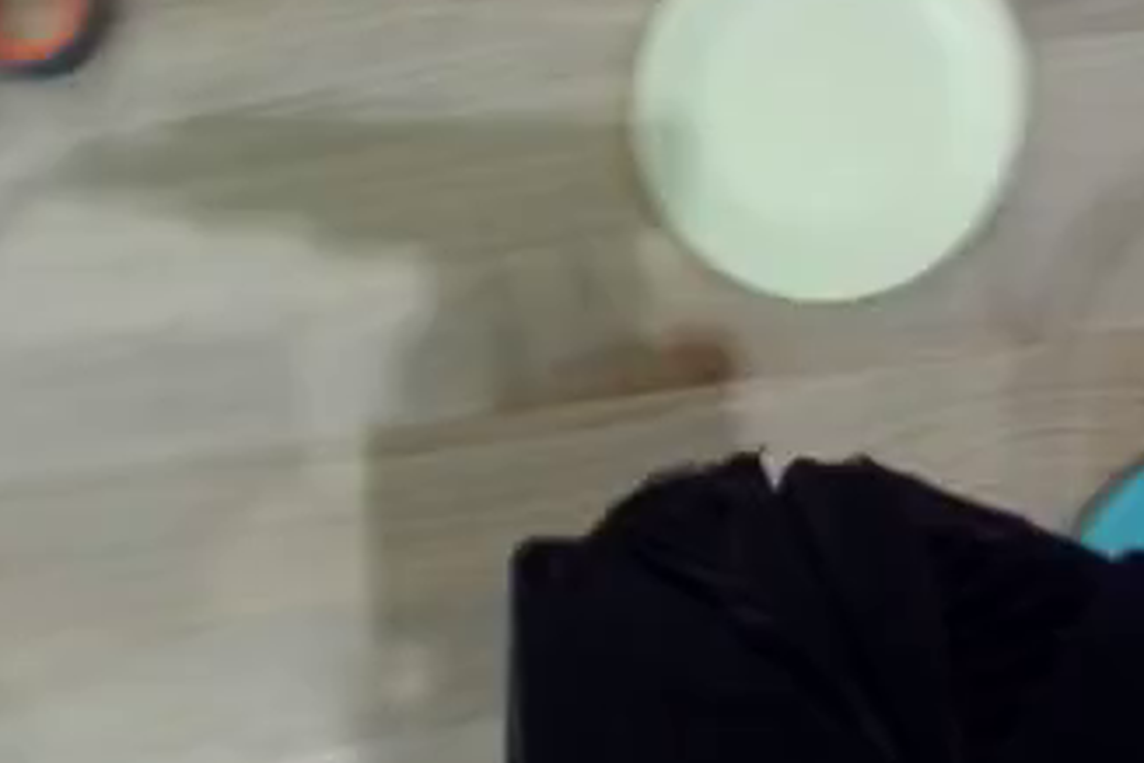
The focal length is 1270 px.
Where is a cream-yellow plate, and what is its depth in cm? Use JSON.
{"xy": [830, 71], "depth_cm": 37.7}
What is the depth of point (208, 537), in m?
0.370
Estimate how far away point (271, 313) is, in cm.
36.7
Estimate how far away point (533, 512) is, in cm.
38.0
